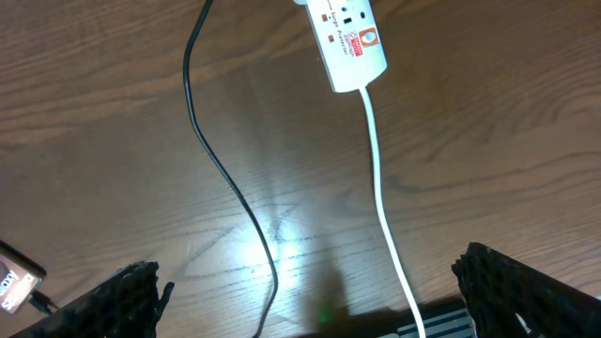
Query: I need the approach-axis distance from the fingertips to the white plug located at 343,22. Answer in a sentence.
Result: Looking down the gripper's axis, the fingertips are behind the white plug located at 343,22 by 289 millimeters.
Query: What's the planar correction from the current tool axis to the white plug located at 343,22? Answer in a sentence.
Result: To center the white plug located at 343,22 on the tool axis, the gripper moves 47 millimeters to the right and 78 millimeters up.
